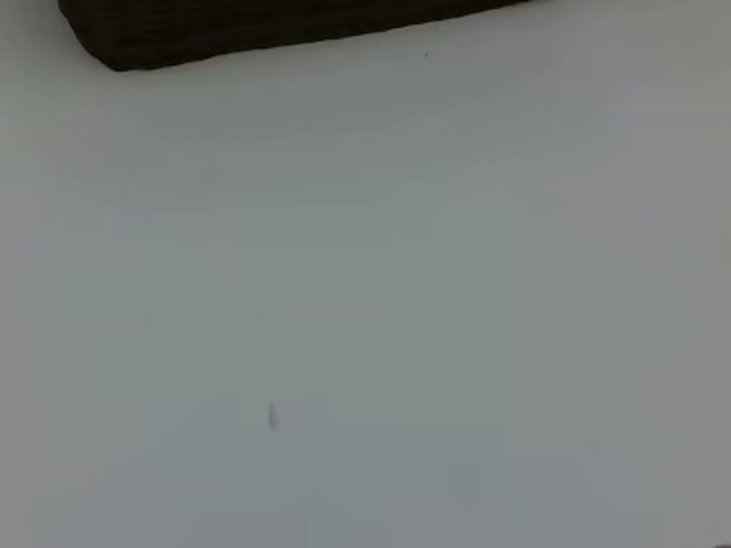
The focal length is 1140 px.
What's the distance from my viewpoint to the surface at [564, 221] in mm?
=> about 488 millimetres
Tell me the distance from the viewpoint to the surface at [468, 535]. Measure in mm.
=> about 394 millimetres
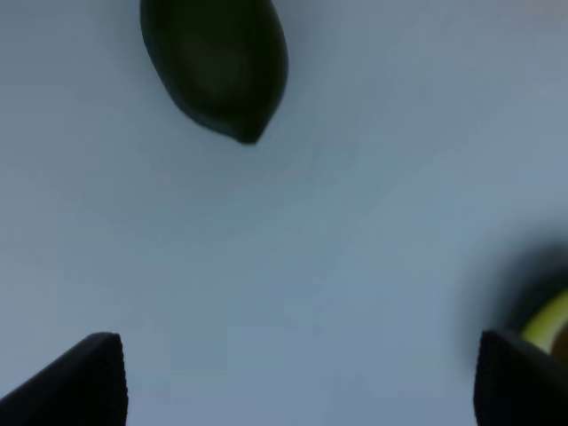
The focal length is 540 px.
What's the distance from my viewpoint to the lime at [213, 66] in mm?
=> about 225 millimetres
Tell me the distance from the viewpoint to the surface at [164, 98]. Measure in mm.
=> about 273 millimetres
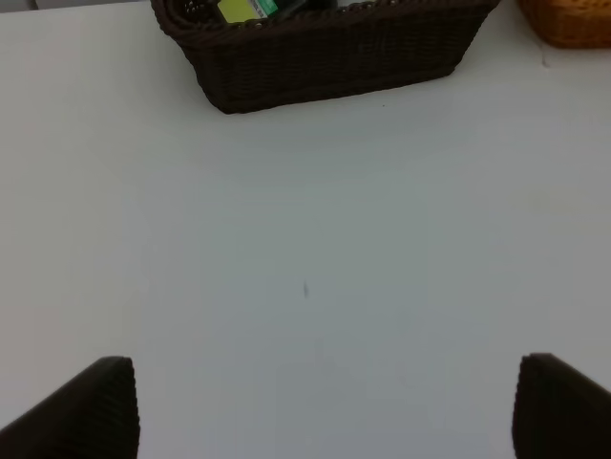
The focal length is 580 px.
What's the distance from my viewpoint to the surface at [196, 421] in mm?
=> about 365 millimetres
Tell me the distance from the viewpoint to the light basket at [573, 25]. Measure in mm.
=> about 551 millimetres
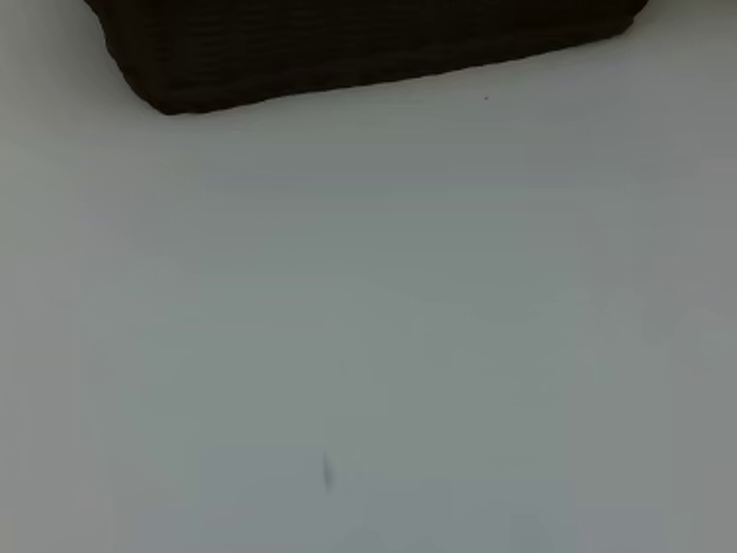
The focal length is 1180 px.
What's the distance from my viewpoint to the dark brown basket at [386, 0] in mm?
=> about 502 millimetres
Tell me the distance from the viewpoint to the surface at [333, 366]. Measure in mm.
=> about 448 millimetres
